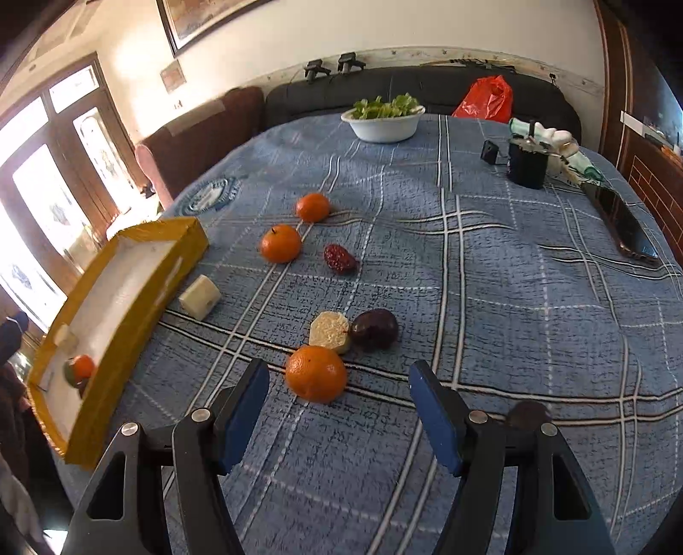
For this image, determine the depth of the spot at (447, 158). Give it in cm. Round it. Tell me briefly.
Estimated at 33 centimetres.
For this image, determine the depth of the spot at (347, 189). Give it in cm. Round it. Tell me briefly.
Estimated at 31 centimetres.
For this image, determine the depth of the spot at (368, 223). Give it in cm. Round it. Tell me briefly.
Estimated at 24 centimetres.
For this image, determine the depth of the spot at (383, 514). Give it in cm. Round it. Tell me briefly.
Estimated at 10 centimetres.
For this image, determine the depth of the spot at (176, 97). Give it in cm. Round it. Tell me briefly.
Estimated at 157 centimetres.
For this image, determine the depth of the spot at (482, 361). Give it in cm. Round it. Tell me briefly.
Estimated at 15 centimetres.
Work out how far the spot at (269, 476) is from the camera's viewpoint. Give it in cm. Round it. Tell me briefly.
Depth: 13 centimetres.
